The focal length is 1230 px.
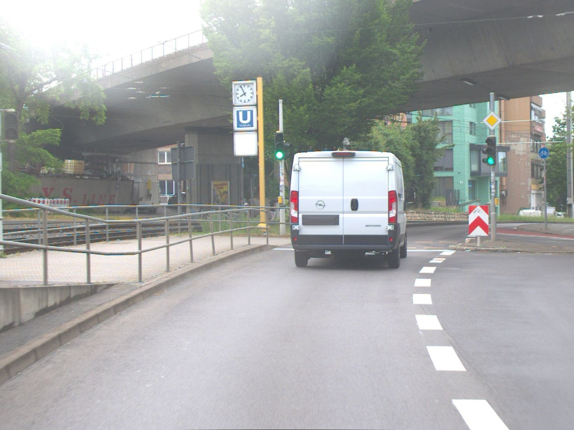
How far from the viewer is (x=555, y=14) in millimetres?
46807

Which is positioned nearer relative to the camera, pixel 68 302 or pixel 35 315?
pixel 35 315

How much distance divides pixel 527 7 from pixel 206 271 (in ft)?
98.1

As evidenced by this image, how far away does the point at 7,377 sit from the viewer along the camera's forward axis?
9237 millimetres

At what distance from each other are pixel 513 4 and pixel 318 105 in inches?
521

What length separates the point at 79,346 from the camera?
11.6 meters

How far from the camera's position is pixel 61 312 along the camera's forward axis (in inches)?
528

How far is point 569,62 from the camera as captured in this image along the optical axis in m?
48.1

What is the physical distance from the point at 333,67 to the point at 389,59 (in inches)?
76.3

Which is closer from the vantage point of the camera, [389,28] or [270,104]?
[270,104]

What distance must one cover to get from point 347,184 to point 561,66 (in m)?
29.4

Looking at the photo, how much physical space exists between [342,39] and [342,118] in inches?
103

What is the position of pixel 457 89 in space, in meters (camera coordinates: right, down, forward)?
(8.01, -5.88, 57.90)

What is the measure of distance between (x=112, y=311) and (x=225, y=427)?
6251mm

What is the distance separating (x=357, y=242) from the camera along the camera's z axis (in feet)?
73.3

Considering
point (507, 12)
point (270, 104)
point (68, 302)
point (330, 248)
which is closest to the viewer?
point (68, 302)

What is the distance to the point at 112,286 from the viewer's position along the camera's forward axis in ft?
53.9

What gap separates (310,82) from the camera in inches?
1501

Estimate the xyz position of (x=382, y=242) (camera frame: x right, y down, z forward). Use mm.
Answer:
(1726, 493, 22254)

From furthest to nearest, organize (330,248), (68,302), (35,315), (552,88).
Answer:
1. (552,88)
2. (330,248)
3. (68,302)
4. (35,315)

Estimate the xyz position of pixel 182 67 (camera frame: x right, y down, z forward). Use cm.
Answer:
(-599, -839, 7029)

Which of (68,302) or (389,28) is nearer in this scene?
(68,302)

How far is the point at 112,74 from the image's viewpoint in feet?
233
